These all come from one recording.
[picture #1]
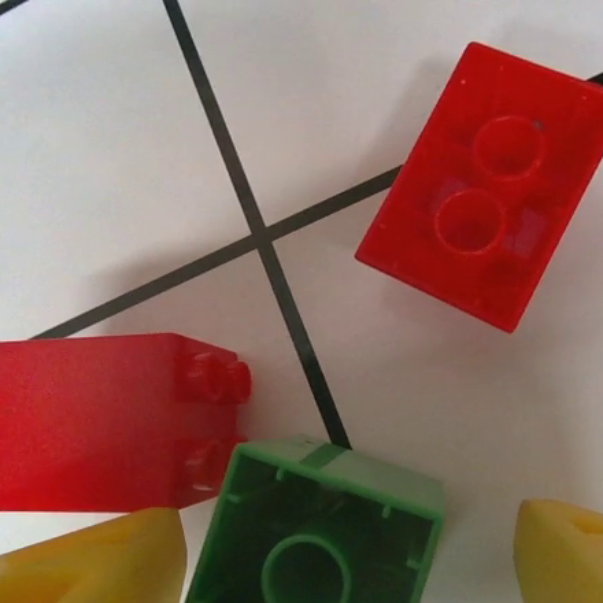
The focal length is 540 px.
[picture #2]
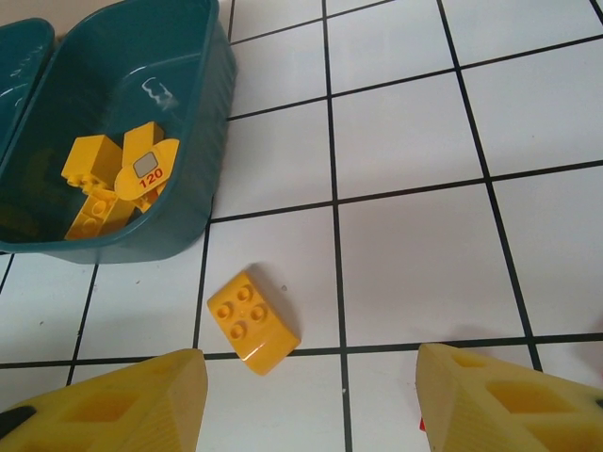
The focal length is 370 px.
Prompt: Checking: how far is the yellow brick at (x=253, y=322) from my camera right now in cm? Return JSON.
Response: {"value_cm": 22}

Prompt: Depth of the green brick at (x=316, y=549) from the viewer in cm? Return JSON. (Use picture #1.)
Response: {"value_cm": 8}

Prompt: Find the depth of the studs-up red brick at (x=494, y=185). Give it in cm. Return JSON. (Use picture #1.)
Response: {"value_cm": 10}

